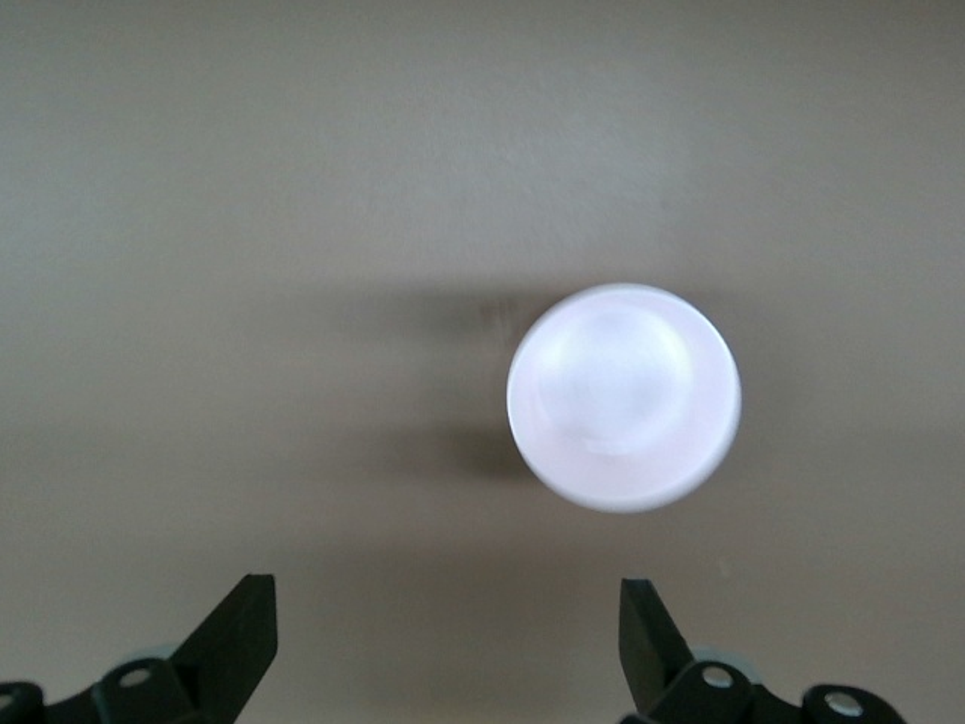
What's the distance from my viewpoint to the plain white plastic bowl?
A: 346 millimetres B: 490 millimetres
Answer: A
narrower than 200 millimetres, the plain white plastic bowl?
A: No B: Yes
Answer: B
